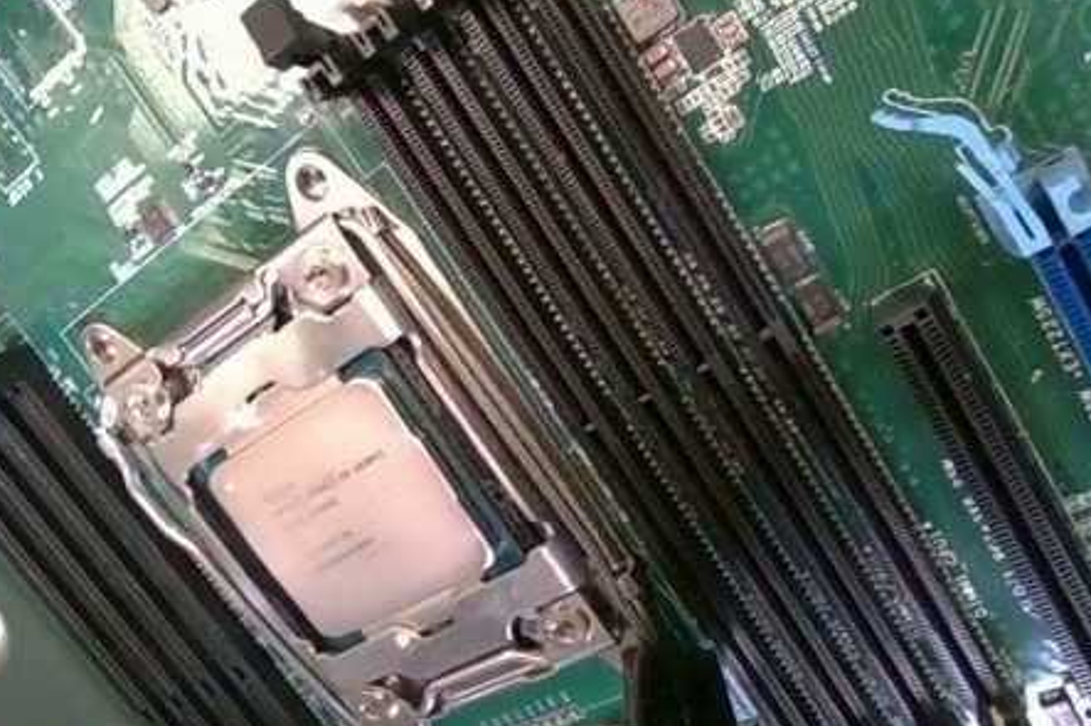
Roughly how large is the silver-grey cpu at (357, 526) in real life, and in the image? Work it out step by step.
Physical size ≈ 3.9 cm
Endpoints: (279, 417), (413, 603)
Apparent size = sqrt((413 - 279)^2 + (603 - 417)^2) = 229 px
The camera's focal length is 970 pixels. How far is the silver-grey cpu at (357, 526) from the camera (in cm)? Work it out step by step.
Distance = focal length * physical size / apparent size = 970 * 3.9 / 229 = 16.5 cm
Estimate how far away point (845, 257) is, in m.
0.133
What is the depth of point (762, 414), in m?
0.141
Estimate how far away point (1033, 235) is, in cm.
11.0
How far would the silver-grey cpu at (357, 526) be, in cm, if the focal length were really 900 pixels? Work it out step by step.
Distance = focal length * physical size / apparent size = 900 * 3.9 / 229 = 15.3 cm
